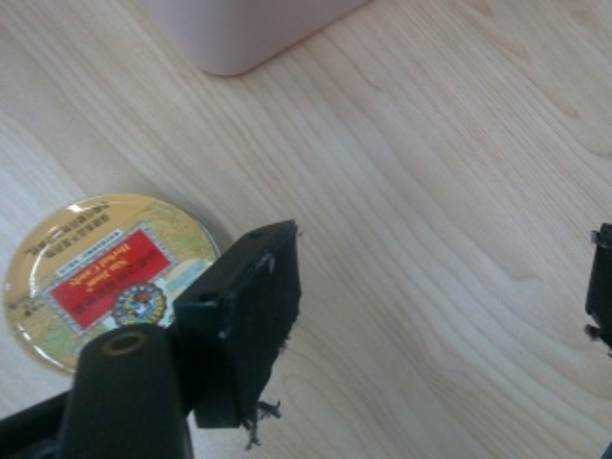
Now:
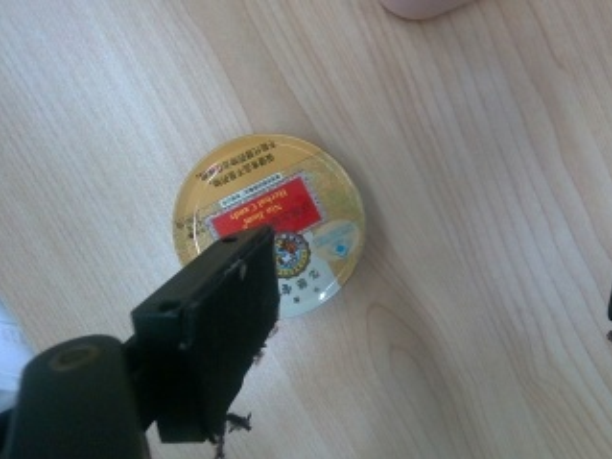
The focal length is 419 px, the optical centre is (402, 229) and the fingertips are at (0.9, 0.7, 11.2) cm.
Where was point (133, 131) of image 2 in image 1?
out of view
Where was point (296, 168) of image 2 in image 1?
[134, 221]
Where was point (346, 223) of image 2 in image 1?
[197, 261]
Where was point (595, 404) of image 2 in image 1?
[502, 378]
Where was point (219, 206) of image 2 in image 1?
[57, 276]
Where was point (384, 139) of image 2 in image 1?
[229, 182]
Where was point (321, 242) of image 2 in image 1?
[175, 286]
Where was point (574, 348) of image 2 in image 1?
[465, 330]
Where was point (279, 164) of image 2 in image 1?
[115, 221]
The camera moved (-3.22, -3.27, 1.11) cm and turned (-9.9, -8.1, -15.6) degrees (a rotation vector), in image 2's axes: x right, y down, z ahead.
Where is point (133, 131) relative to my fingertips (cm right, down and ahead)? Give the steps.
In image 1: out of view, so can't triangulate
Depth by eye ≈ 16.8 cm
Right of the camera = (x - centre x) · depth / focal length = (133 - 402) · 16.8 / 419 = -10.8 cm
Down from the camera = (y - centre y) · depth / focal length = (131 - 229) · 16.8 / 419 = -3.9 cm
From the fingertips = (right, down, depth) - fingertips = (-10.8, -3.9, 16.8) - (0.9, 0.7, 11.2) = (-11.7, -4.6, 5.6) cm
Between the fingers? no
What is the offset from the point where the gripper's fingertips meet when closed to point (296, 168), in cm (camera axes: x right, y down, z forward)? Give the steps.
In image 1: (134, 221)
Lens distortion: small
Without the rotation = (134, 221) rotated by (9.9, 8.1, 15.6) degrees = (224, 90)
Disparity in y = 90 - 168 = -78 px
Pixels from centre = 90 - 229 = -139 px
Depth = (focal length · move down - pixels from centre · move ahead) / disparity = (419 · (-3.27) - (-139) · 1.11) / (-78) = (-1370.13 - (-154.29)) / (-78) = -1215.84 / (-78) = 15.6 cm
Right of the camera = (x - centre x) · depth / focal length = (296 - 402) · 15.6 / 419 = -3.9 cm
Down from the camera = (y - centre y) · depth / focal length = (168 - 229) · 15.6 / 419 = -2.3 cm
From the fingertips = (right, down, depth) - fingertips = (-3.9, -2.3, 15.6) - (0.9, 0.7, 11.2) = (-4.8, -3.0, 4.4) cm
Between the fingers? no
